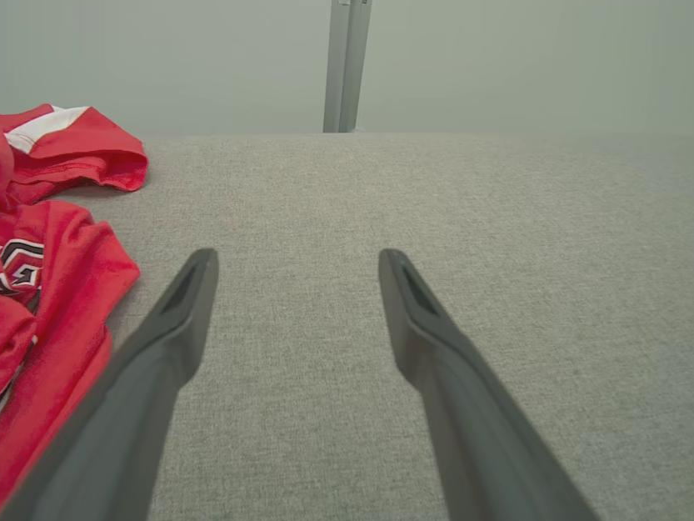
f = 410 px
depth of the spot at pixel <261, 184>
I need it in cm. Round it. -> The camera is 34 cm from the spot at pixel <261, 184>.
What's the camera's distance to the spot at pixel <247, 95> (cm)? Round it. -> 71 cm or so.
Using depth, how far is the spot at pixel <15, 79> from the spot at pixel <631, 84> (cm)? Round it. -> approx 120 cm
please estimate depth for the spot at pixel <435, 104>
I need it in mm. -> The camera is 833 mm from the spot at pixel <435, 104>.
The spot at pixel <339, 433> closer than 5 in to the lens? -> No.
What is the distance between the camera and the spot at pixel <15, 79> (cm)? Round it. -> Close to 59 cm.
